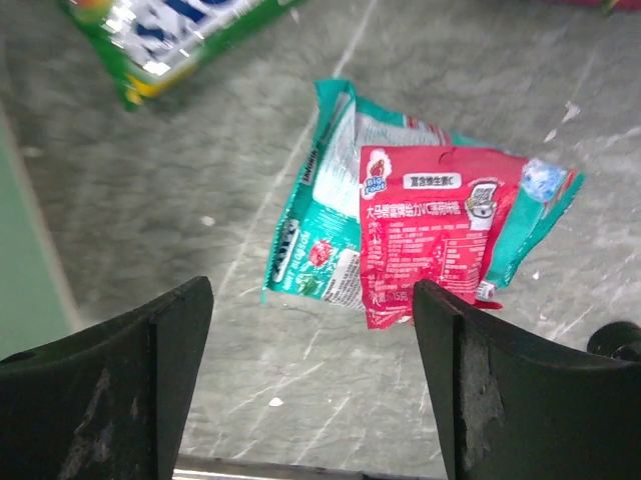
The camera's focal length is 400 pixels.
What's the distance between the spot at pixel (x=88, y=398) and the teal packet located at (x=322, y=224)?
16.0 cm
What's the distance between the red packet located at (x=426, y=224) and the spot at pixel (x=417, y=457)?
24.3 cm
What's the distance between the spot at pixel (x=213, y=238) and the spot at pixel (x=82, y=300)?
11.2 cm
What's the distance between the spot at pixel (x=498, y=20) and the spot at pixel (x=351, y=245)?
14.3 cm
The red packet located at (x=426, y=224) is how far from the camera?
20.1 cm
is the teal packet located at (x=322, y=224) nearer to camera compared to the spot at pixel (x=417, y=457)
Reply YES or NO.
YES
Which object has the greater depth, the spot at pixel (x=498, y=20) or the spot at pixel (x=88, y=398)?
the spot at pixel (x=498, y=20)
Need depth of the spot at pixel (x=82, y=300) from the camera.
27.9 cm
